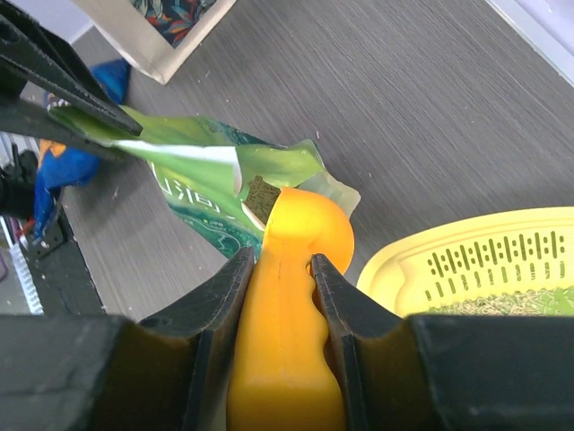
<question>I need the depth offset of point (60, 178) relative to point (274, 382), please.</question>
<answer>382 mm</answer>
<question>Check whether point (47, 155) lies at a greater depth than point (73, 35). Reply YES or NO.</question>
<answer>NO</answer>
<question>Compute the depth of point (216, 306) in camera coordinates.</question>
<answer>87 mm</answer>
